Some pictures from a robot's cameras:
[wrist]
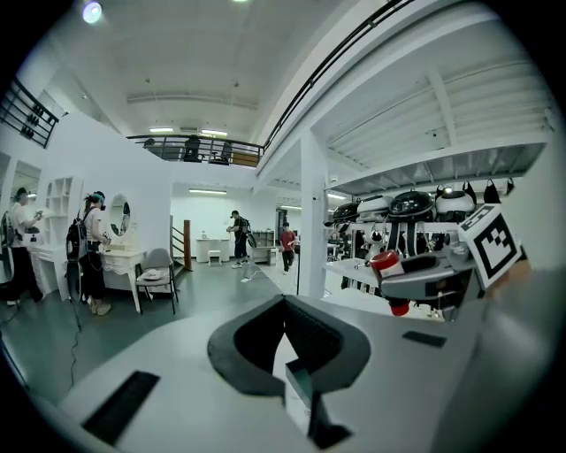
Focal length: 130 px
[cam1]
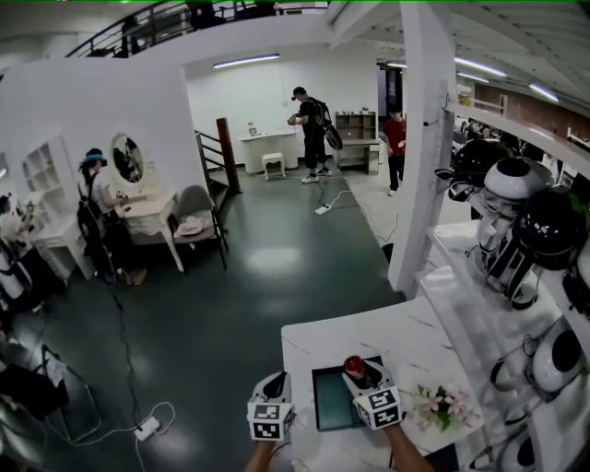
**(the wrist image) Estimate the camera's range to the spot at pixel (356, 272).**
1.04 metres

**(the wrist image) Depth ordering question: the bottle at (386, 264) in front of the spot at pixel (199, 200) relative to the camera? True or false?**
true

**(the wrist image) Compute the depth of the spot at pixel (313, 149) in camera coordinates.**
1.41 metres

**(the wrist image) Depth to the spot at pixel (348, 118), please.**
1.38 metres

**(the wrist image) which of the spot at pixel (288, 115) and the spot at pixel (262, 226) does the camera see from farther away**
the spot at pixel (262, 226)

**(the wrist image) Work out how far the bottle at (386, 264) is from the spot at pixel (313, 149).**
1.59 metres

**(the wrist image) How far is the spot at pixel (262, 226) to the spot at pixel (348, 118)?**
4.15 metres

